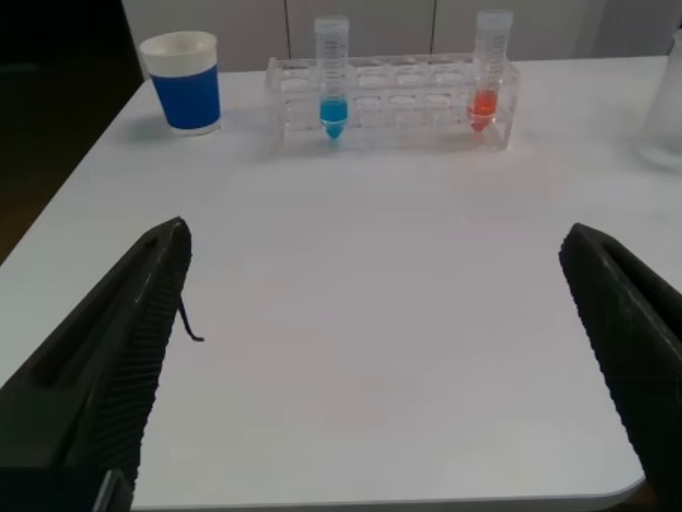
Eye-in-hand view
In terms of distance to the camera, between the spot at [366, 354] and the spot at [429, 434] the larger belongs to the spot at [366, 354].
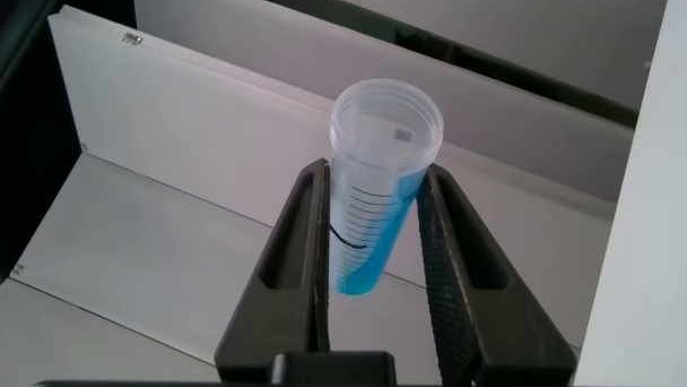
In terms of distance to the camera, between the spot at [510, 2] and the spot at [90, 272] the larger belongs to the spot at [510, 2].
